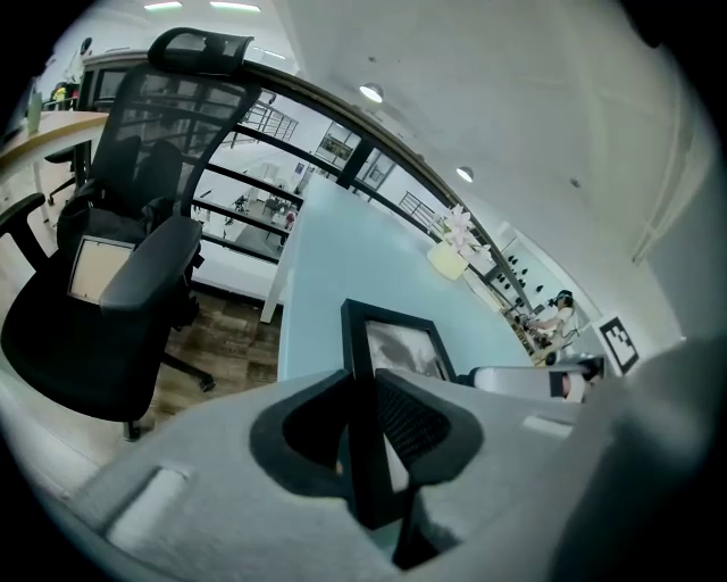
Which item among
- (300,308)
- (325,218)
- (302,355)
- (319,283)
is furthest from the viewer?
(325,218)

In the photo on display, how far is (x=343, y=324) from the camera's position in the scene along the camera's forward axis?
0.432ft

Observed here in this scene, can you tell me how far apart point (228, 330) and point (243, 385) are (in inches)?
11.00

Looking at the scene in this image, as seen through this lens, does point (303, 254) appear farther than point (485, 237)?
No

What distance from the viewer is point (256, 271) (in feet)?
2.816

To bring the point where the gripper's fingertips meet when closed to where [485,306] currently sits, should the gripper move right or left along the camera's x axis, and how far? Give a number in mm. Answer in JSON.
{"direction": "right", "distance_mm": 489}

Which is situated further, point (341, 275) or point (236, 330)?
point (236, 330)

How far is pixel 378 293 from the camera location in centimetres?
20.1

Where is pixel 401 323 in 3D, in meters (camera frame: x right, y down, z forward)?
(0.037, 0.035, 0.161)

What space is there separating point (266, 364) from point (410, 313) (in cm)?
79.1

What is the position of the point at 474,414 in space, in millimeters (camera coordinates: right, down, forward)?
(43, 49, 50)

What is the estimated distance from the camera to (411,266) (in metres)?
0.350

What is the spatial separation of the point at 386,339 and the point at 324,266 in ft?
0.317

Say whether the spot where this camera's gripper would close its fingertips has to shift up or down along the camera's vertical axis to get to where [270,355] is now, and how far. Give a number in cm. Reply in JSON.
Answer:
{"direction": "down", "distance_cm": 28.3}

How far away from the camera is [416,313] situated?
0.733 feet

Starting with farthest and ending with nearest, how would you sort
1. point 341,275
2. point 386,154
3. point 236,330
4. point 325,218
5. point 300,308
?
1. point 236,330
2. point 386,154
3. point 325,218
4. point 341,275
5. point 300,308

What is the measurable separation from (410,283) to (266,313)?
814 mm

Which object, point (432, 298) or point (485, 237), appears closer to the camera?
point (432, 298)

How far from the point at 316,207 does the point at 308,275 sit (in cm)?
17.9

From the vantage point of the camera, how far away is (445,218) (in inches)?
16.42

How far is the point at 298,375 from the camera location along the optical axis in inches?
3.82

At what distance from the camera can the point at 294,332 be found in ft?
0.351

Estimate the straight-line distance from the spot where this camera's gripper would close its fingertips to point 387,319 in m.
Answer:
0.052

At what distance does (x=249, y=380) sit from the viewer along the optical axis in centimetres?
61.7

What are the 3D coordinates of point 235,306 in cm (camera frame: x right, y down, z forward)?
(-68.2, 10.3, 79.4)

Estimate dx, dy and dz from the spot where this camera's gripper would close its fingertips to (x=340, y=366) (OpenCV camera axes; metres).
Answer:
(-0.023, -0.001, -0.003)

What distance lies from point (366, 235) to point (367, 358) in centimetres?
24.6
